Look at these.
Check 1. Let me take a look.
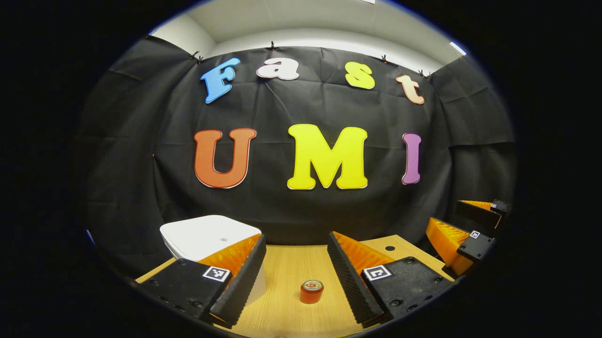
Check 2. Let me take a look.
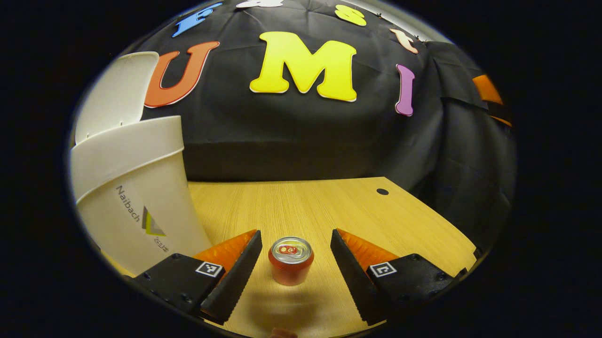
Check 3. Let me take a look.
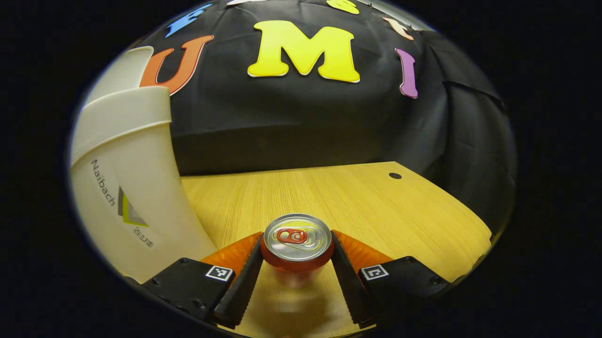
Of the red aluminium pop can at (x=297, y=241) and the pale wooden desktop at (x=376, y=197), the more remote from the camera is the pale wooden desktop.
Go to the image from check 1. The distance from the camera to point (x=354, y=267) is seventy-four millimetres.
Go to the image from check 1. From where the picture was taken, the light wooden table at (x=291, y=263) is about five hundred thirty-three millimetres away.
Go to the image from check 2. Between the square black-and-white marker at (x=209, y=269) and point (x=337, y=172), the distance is five hundred sixty-eight millimetres.
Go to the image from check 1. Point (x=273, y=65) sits six hundred twenty-seven millimetres from the camera.
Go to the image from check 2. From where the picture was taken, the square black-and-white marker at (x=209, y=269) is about fifty-nine millimetres away.
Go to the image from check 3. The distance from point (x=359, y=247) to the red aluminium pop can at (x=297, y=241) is fifty-one millimetres.
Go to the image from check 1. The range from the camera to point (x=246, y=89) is six hundred nineteen millimetres.
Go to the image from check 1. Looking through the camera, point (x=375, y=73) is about six hundred thirty-four millimetres away.
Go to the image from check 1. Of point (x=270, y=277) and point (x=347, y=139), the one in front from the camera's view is point (x=270, y=277).
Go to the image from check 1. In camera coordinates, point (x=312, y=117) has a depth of six hundred twenty millimetres.
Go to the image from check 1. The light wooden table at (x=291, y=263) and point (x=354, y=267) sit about five hundred ninety-six millimetres from each other.
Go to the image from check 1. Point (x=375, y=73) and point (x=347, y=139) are five hundred sixty-five millimetres apart.
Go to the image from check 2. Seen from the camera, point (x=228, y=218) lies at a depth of three hundred fifty-eight millimetres.
